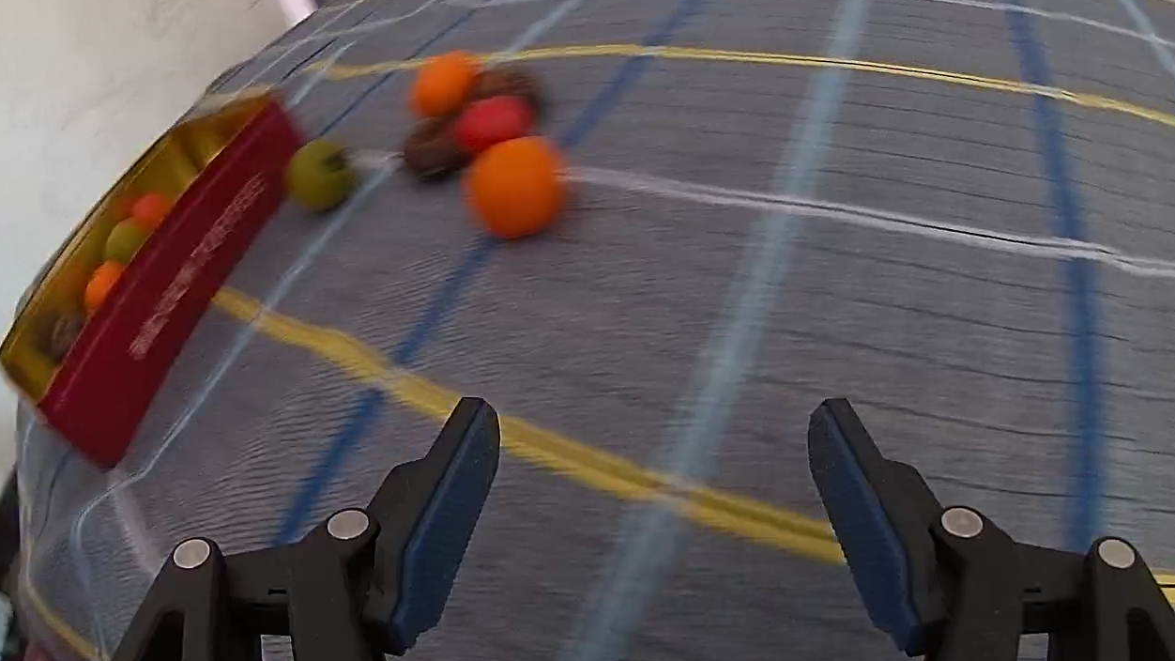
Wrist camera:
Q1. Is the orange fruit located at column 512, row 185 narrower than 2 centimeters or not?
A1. no

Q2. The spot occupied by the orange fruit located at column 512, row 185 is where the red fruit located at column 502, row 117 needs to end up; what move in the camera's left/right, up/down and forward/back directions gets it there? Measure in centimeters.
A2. right 1.6, then down 3.6, then back 4.3

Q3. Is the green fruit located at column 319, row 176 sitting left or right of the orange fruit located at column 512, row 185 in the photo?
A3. left

